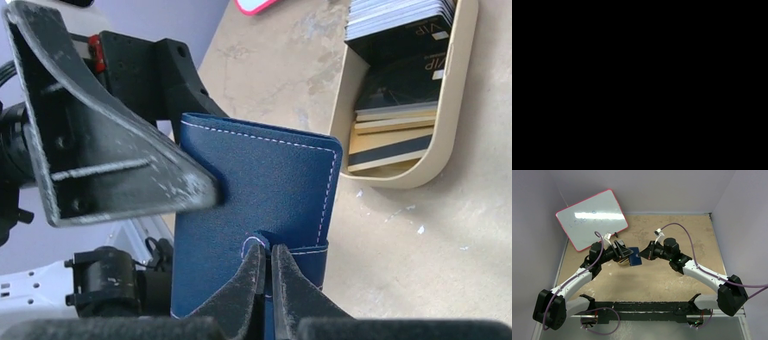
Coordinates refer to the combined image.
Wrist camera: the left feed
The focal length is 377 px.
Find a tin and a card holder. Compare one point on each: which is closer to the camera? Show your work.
Tin: pixel (447, 103), depth: about 27.5 cm
Card holder: pixel (263, 190), depth: about 15.3 cm
Compare the depths: 15.3 < 27.5
Answer: card holder
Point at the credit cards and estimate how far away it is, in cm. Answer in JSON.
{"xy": [401, 82], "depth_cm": 32.3}
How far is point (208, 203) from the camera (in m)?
0.157
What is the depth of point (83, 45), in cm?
19.7
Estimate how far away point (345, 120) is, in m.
0.351
